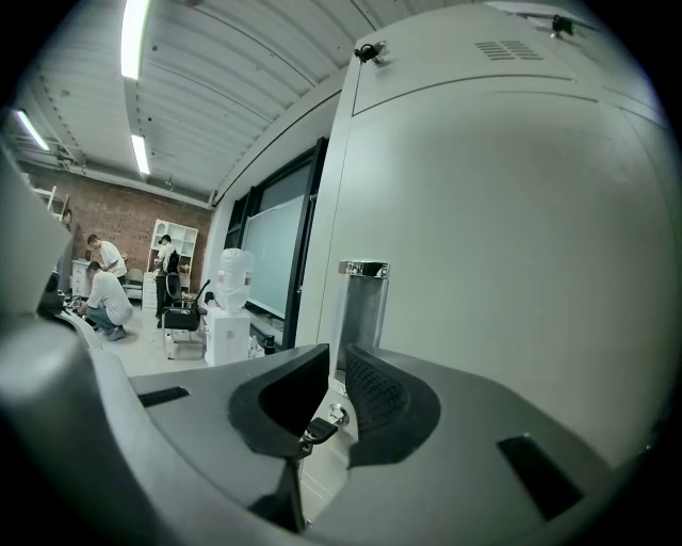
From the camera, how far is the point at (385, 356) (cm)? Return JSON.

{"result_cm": 8.5}

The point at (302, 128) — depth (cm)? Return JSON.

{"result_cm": 134.1}

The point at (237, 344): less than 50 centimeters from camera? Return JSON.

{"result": false}

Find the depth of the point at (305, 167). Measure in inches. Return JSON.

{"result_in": 69.9}

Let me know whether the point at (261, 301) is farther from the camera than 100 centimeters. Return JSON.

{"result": true}

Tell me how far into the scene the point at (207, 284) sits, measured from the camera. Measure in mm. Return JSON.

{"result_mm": 1793}

